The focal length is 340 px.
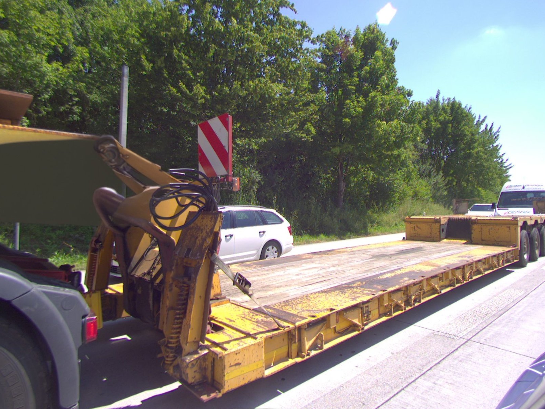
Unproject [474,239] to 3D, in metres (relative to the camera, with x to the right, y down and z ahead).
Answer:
(5.11, 0.84, 8.69)

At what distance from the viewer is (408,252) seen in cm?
660

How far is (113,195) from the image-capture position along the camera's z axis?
79.5 inches

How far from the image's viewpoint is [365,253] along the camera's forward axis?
6536 mm

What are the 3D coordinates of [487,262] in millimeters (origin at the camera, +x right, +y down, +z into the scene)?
(3951, 1035, 6324)

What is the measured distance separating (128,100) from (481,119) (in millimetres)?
46273

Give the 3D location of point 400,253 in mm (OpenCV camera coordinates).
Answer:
(2447, 908, 6578)

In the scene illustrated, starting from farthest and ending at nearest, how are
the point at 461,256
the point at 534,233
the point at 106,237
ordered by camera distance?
the point at 534,233
the point at 461,256
the point at 106,237

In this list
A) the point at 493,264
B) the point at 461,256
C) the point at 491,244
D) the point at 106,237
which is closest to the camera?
the point at 106,237

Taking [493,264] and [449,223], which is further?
[449,223]

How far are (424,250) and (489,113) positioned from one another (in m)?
41.5

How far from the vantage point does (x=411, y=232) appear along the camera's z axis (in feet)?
32.4

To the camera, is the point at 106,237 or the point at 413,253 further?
the point at 413,253

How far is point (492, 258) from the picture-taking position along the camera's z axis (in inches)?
256

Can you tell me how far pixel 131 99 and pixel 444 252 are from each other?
20.5 feet

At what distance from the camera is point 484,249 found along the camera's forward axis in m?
6.93

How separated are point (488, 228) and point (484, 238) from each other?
0.96 feet

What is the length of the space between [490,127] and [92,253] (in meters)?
46.0

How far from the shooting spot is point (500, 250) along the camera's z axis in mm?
6927

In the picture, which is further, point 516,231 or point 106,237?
point 516,231

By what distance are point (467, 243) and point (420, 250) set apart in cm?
219

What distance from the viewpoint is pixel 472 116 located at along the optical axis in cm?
3470

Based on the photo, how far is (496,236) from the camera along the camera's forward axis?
27.4 feet
